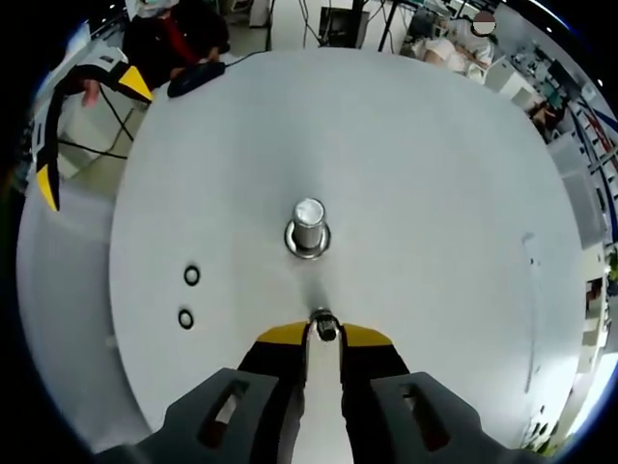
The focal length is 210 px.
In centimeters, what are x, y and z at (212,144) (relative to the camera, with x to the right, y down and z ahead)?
(-12.2, -10.8, 20.1)

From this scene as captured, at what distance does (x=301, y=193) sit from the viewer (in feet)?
0.62

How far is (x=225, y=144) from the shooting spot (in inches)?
7.94

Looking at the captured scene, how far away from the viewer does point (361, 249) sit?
17.7 centimetres

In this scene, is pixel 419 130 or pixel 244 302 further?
pixel 419 130

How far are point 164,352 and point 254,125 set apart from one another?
0.888ft

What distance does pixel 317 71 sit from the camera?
0.822 feet

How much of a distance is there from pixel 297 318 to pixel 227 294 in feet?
0.21

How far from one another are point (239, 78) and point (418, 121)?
28.3 cm

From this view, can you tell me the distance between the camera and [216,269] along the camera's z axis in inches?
6.51

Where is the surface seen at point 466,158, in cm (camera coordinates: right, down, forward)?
(21.7, -11.3, 22.1)

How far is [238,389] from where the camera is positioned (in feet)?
0.17

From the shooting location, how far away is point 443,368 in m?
0.15

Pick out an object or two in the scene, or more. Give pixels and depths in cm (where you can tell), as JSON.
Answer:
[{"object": "small bolt", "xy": [325, 328]}, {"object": "large bolt", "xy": [307, 227], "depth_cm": 11.0}]

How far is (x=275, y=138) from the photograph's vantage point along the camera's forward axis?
205 mm

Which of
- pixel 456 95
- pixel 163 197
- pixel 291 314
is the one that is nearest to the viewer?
pixel 291 314

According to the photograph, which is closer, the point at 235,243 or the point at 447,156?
the point at 235,243

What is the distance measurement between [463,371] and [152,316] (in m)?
0.34
